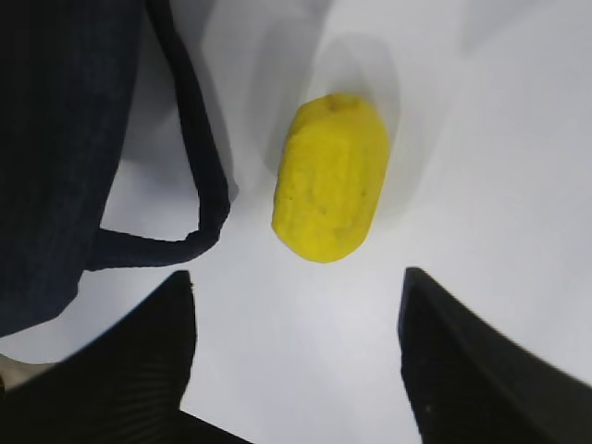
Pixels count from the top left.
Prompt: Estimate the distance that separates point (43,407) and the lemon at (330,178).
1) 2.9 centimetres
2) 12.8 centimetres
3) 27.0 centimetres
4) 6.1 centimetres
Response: 2)

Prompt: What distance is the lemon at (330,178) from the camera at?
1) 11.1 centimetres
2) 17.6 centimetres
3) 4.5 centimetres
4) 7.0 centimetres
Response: 2)

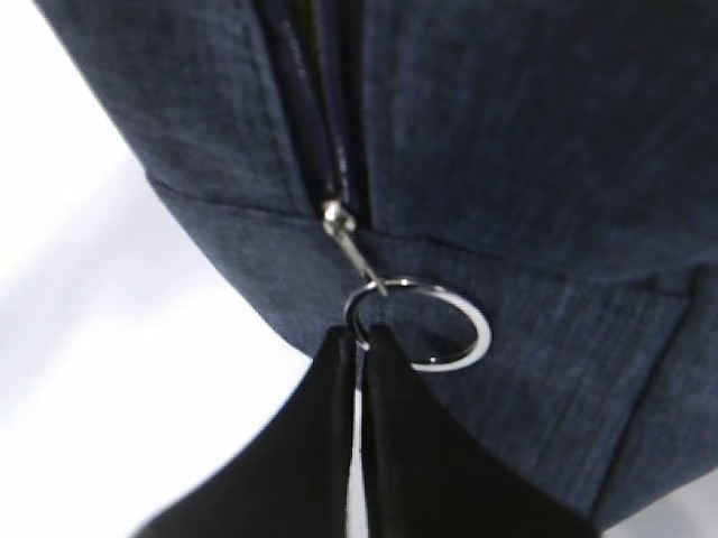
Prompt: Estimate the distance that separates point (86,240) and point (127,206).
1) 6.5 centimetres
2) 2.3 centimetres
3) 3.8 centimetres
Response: 2)

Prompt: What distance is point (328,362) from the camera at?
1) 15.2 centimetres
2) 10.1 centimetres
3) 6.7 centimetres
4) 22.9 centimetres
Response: 2)

